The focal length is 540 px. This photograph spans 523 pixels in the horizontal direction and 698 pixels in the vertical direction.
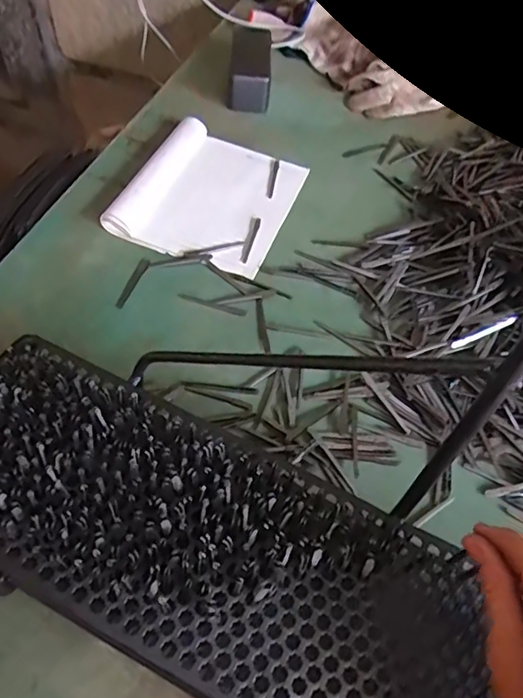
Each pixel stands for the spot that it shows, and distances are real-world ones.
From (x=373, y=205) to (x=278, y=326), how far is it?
21.8 cm

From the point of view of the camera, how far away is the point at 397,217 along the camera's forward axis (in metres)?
0.624

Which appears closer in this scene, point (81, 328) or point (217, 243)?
point (81, 328)

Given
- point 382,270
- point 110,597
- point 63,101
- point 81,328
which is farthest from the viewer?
point 63,101

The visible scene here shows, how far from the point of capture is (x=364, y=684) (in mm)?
296

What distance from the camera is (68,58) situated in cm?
125.7

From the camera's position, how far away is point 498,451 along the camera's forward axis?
0.455 metres

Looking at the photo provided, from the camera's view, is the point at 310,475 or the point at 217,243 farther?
the point at 217,243

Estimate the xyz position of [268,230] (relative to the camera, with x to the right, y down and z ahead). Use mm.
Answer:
(8, -130, 596)

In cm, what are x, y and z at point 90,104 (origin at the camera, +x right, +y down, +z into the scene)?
(-41.6, -59.5, 132.4)

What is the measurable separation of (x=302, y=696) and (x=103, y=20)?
1301mm

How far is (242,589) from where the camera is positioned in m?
0.316

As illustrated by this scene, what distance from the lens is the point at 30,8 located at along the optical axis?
1.182 m

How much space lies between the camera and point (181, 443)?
0.350 metres

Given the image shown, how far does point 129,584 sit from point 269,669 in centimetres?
9.0

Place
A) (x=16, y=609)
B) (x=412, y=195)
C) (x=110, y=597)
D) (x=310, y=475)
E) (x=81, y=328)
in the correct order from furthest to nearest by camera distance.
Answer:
(x=412, y=195) → (x=81, y=328) → (x=310, y=475) → (x=16, y=609) → (x=110, y=597)

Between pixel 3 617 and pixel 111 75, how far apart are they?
115.9 centimetres

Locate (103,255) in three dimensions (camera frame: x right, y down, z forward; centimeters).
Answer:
(-16.1, -9.5, 55.2)

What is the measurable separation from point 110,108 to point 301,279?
957mm

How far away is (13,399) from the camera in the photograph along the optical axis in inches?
14.22

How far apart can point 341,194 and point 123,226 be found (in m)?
0.258

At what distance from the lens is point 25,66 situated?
4.248 ft

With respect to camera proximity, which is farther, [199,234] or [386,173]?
[386,173]
